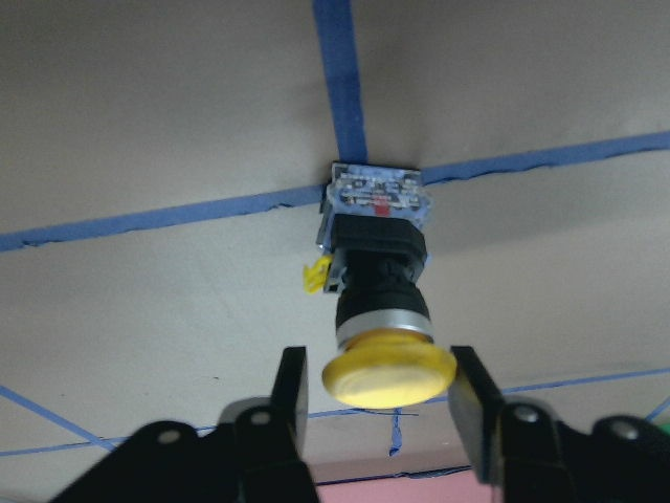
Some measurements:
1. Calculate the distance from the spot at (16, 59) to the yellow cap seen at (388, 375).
133 mm
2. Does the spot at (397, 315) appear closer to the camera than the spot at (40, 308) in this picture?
Yep
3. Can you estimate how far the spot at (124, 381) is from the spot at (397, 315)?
233 mm
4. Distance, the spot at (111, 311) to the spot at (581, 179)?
217 mm
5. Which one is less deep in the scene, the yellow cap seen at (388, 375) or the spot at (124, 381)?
The yellow cap seen at (388, 375)
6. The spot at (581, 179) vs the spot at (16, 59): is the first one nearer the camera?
Nope
